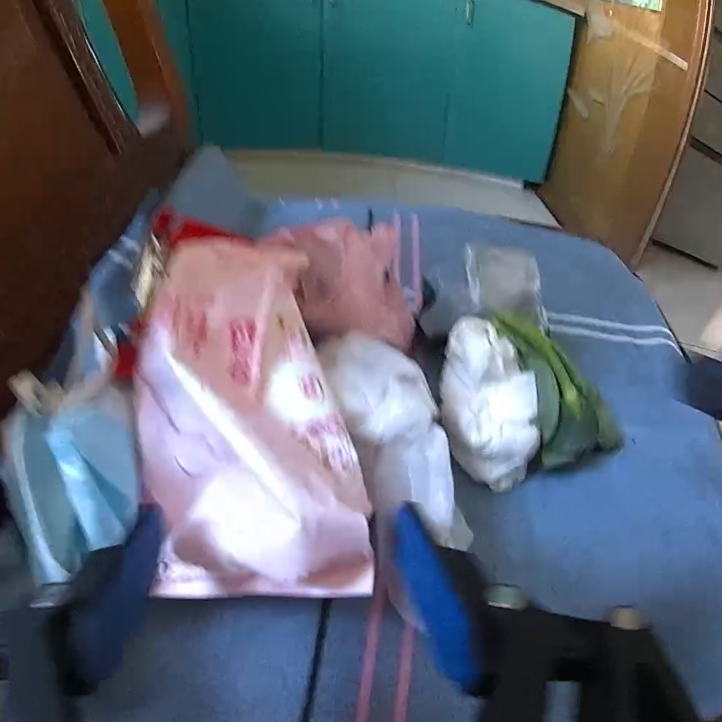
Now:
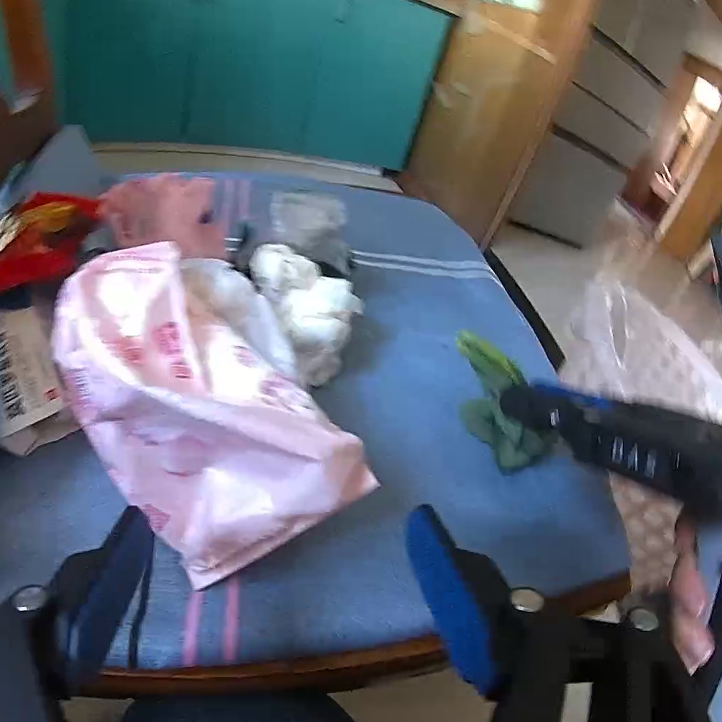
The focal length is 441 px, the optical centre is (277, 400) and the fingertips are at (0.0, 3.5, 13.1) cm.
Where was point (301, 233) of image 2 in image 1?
[500, 300]
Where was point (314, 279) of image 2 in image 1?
[514, 370]
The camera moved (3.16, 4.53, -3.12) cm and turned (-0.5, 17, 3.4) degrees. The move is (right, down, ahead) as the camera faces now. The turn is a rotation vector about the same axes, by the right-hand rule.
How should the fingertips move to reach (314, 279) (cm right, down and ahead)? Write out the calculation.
Match in image 1: (514, 370)
Lens distortion: noticeable, but triangulation still works here
With the camera's turn undone = (514, 370) rotated by (0.5, -17, -3.4) degrees = (363, 360)
Disparity in y = 360 - 279 = 81 px
Pixels from centre = 360 - 400 = -40 px
Depth = (focal length · move down - pixels from centre · move ahead) / disparity = (441 · 4.53 - (-40) · (-3.12)) / 81 = (1997.73 - 124.8) / 81 = 1872.93 / 81 = 23.1 cm
Right of the camera ≈ 2.0 cm
Down from the camera ≈ -6.6 cm
From the fingertips = (right, down, depth) - fingertips = (2.0, -6.6, 23.1) - (0.0, 3.5, 13.1) = (2.0, -10.1, 10.0) cm
If I closed now, would that point be between the fingertips? no
